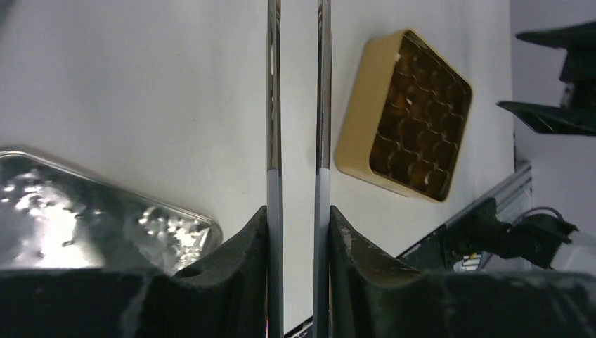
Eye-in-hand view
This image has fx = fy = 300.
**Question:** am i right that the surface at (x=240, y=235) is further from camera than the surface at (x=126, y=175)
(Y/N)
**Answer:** N

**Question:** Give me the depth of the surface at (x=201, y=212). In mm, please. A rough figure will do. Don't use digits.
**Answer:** Two hundred ninety-one millimetres

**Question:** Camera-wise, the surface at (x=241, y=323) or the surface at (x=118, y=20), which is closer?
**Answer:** The surface at (x=241, y=323)

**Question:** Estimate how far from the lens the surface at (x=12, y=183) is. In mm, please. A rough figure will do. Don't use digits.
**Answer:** Two hundred eleven millimetres

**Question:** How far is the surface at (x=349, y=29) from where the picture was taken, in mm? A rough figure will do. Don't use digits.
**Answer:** Three hundred seventy-five millimetres

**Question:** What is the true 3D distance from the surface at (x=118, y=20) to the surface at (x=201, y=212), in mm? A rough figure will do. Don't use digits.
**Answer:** One hundred seventy-five millimetres

